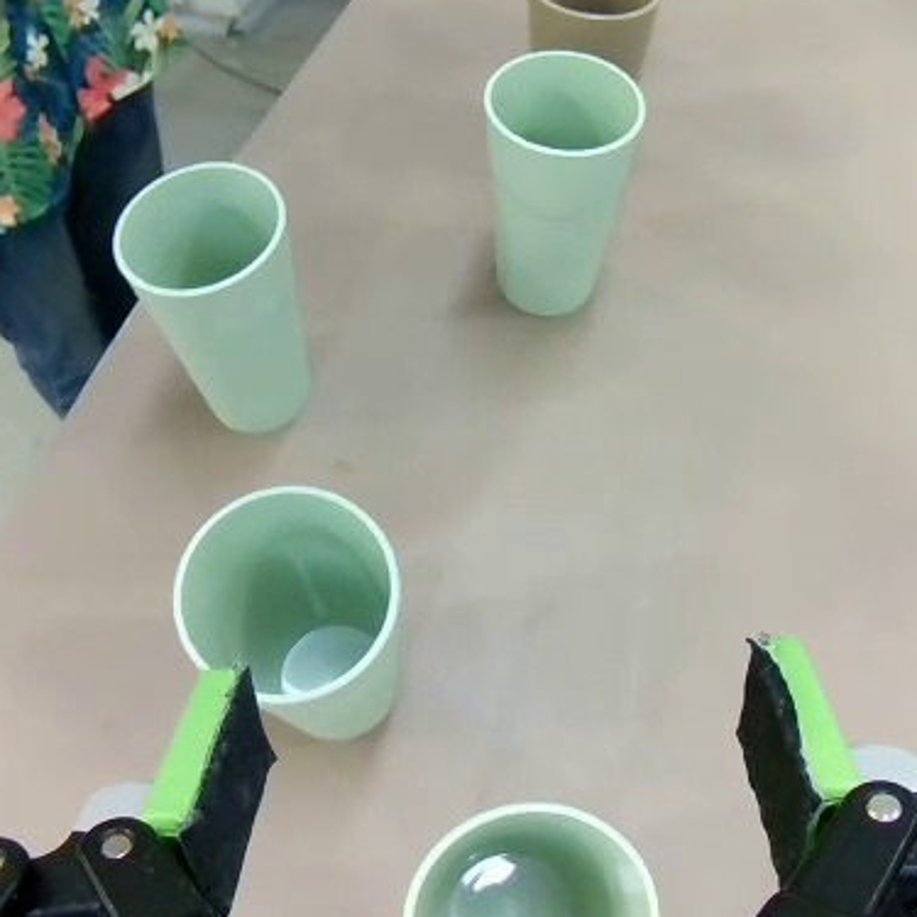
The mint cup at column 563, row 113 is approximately 0.073 m in width.
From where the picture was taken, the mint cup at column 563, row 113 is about 0.517 m away.
